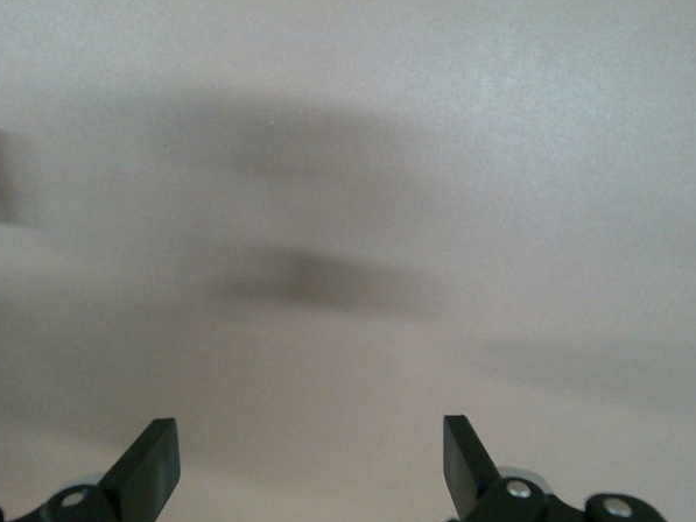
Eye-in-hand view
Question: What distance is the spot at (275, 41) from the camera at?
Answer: About 250 millimeters.

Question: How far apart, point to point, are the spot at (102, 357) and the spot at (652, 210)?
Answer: About 373 millimeters.

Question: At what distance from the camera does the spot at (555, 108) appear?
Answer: About 243 millimeters.

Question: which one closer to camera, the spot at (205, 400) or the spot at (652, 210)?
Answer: The spot at (652, 210).

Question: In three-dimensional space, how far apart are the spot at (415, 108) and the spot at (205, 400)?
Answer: About 247 millimeters.

